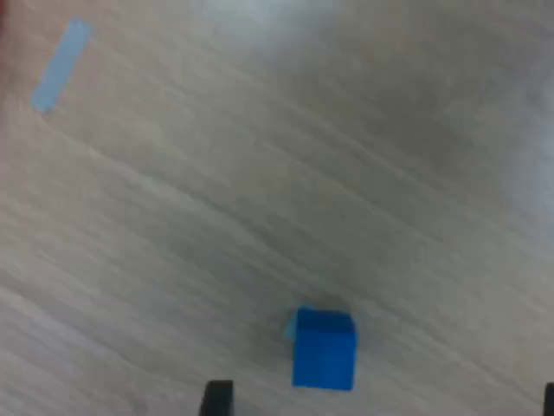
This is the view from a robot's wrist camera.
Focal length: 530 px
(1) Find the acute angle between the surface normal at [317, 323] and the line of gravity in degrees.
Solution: ~89 degrees.
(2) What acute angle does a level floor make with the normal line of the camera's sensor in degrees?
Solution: ~82 degrees.
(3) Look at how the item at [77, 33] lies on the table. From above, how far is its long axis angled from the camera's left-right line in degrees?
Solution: ~59 degrees.
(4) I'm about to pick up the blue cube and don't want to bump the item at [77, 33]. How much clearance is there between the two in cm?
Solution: ~14.1 cm.
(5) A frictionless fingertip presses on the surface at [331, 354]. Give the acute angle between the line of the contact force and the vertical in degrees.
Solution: ~3 degrees.
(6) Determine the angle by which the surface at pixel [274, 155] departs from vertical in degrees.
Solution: ~90 degrees.
